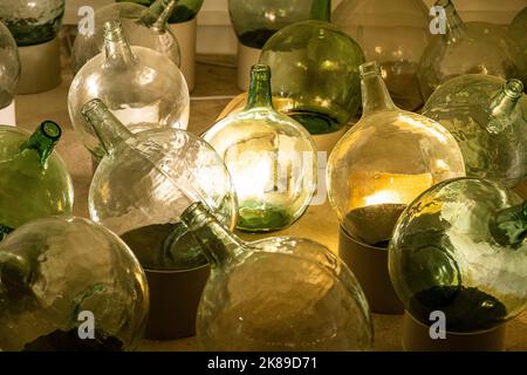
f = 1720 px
In real life, the cylindrical bottle stand at (452, 340) is about 0.2 metres long.
